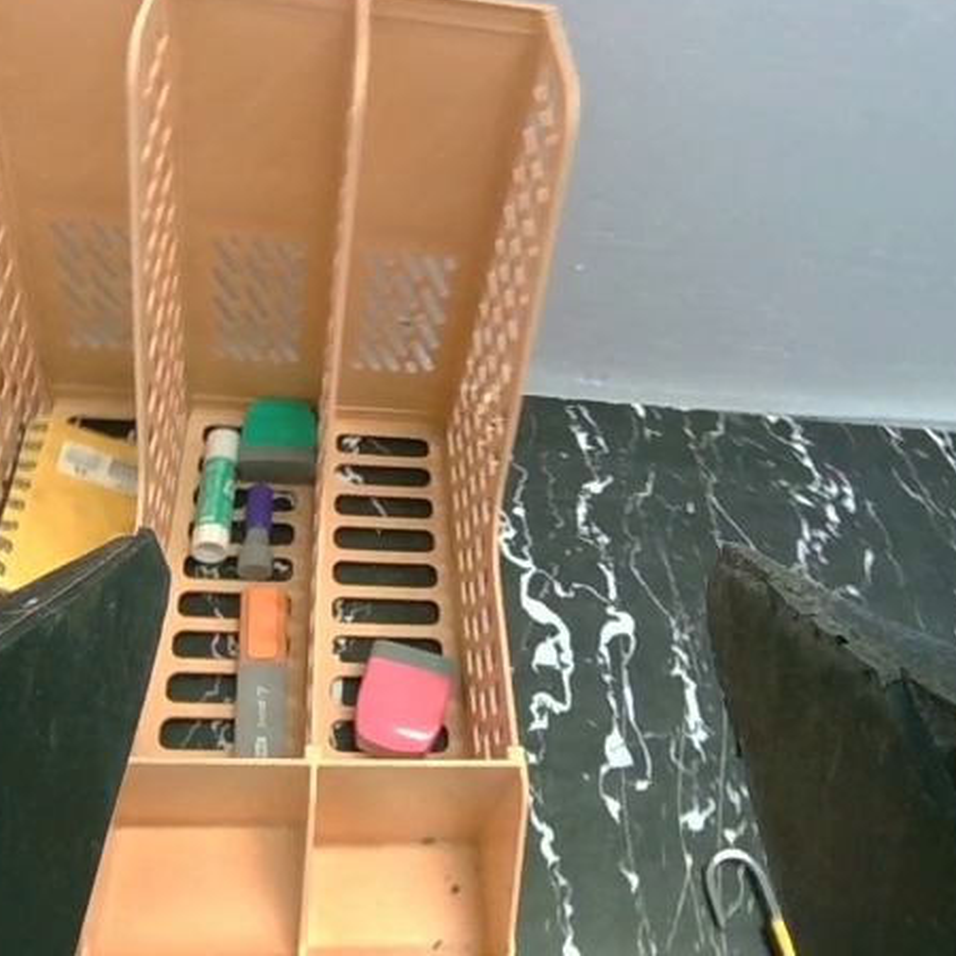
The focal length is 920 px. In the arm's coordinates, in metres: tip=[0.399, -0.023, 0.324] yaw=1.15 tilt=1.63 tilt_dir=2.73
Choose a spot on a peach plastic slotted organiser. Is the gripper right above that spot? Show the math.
Peach plastic slotted organiser: pixel (306, 196)
Spot straight below the gripper: below the image
Offset right in the image ≈ -0.044 m
Offset up in the image ≈ 0.313 m
Image right, in the arm's axes = (cos(yaw), sin(yaw)) = (cos(1.15), sin(1.15)) = (0.408, 0.913)
Image up, in the arm's axes = (-sin(yaw), cos(yaw)) = (-0.913, 0.408)
Move = offset right · image right + offset up · image up = -0.044 · (0.408, 0.913) + 0.313 · (-0.913, 0.408) = (-0.304, 0.088) m
Goal = tip + move = (0.399, -0.023) + (-0.304, 0.088) = (0.095, 0.065) m
Distance to move = √((-0.304)² + 0.088²) = 0.316 m
Lined up (within 0.02 m)? 0.316 ≥ 0.02, so no
